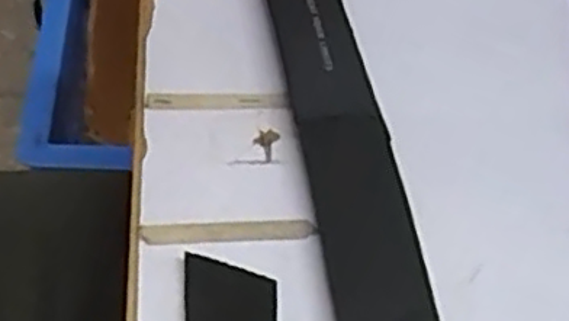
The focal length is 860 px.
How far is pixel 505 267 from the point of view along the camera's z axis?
1.248ft

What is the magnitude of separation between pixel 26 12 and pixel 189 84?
109.6 cm

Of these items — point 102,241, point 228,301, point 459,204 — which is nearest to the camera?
point 228,301

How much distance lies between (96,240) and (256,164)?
0.11 meters

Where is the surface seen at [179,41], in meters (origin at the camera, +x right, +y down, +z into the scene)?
(-0.054, -0.061, 0.437)

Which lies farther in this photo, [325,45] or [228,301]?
[325,45]

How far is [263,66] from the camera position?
432 mm

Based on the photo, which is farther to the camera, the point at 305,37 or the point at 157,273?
the point at 305,37

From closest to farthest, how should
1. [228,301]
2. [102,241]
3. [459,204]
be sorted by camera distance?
1. [228,301]
2. [459,204]
3. [102,241]

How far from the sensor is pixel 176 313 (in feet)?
1.18

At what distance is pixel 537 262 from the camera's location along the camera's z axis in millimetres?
384

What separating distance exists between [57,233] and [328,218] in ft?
0.54

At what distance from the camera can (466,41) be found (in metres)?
0.45

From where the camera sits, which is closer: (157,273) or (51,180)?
(157,273)

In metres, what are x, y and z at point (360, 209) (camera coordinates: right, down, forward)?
(0.033, 0.022, 0.388)

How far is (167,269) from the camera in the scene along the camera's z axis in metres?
0.37

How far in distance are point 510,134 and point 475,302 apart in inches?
3.80

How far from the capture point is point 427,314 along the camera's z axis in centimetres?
36.5

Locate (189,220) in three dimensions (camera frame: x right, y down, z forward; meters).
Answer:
(-0.043, 0.026, 0.383)

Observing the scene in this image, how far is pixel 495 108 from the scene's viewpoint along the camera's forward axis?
43.4 centimetres

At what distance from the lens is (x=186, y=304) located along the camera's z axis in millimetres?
361

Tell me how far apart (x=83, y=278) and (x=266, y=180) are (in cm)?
12.2

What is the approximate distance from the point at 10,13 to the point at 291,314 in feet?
4.05
